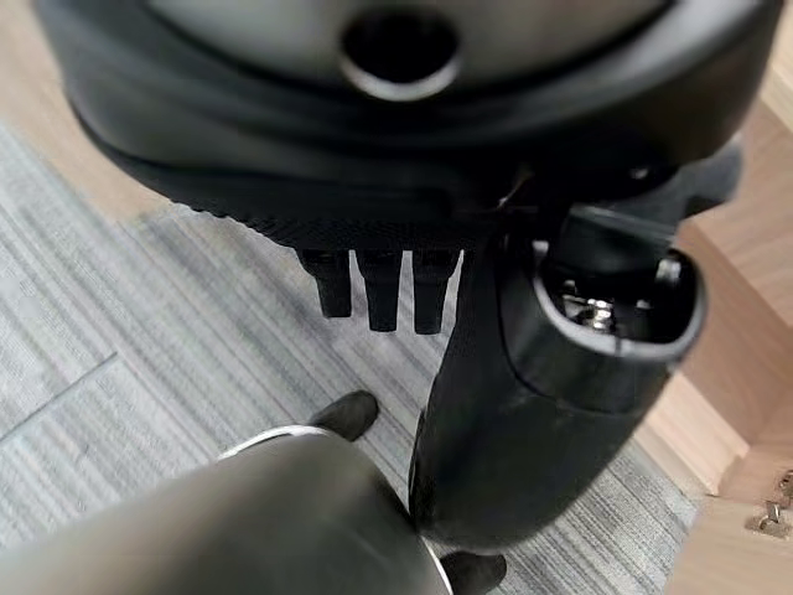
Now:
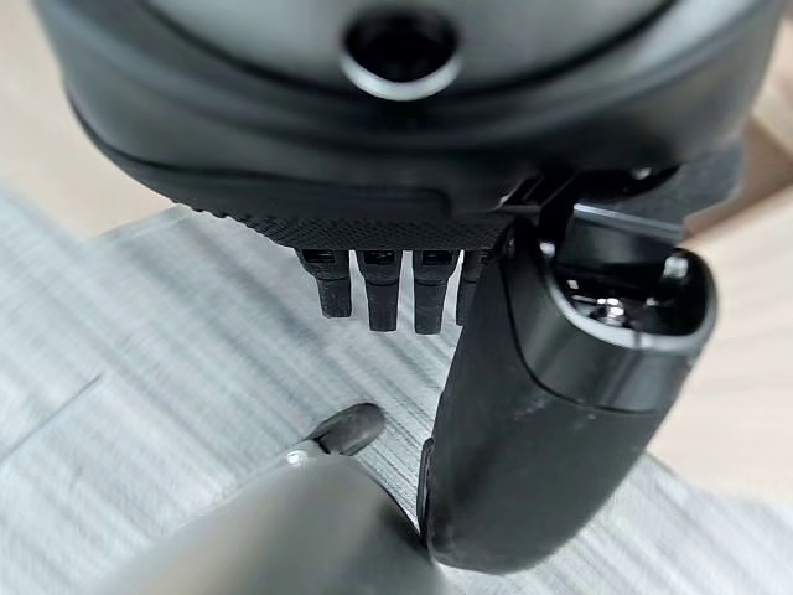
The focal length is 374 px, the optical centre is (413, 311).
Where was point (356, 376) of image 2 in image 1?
[361, 373]
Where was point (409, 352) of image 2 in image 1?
[416, 353]
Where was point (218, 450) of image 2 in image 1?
[221, 435]
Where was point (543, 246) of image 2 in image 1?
on the gripper
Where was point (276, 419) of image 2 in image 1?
[280, 409]
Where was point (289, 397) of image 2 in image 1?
[294, 388]
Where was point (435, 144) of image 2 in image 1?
on the gripper
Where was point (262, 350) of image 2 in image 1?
[271, 340]
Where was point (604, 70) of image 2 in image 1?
on the gripper
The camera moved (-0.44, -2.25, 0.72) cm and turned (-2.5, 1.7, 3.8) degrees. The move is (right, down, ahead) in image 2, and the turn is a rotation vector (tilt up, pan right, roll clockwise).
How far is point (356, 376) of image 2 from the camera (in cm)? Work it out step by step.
In image 1: (361, 373)
Lens distortion: small
Without the rotation = (361, 373) rotated by (2.5, -1.7, -3.8) degrees = (354, 360)
Disparity in y = 360 - 376 = -16 px
Pixels from centre = 360 - 311 = 49 px
Depth = (focal length · move down - pixels from centre · move ahead) / disparity = (374 · (-2.25) - 49 · 0.72) / (-16) = (-841.5 - 35.28) / (-16) = -876.78 / (-16) = 54.8 cm
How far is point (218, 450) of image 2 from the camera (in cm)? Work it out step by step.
In image 1: (221, 435)
Lens distortion: small
Without the rotation = (221, 435) rotated by (2.5, -1.7, -3.8) degrees = (218, 432)
Disparity in y = 432 - 450 = -18 px
Pixels from centre = 432 - 311 = 121 px
Depth = (focal length · move down - pixels from centre · move ahead) / disparity = (374 · (-2.25) - 121 · 0.72) / (-18) = (-841.5 - 87.12) / (-18) = -928.62 / (-18) = 51.6 cm
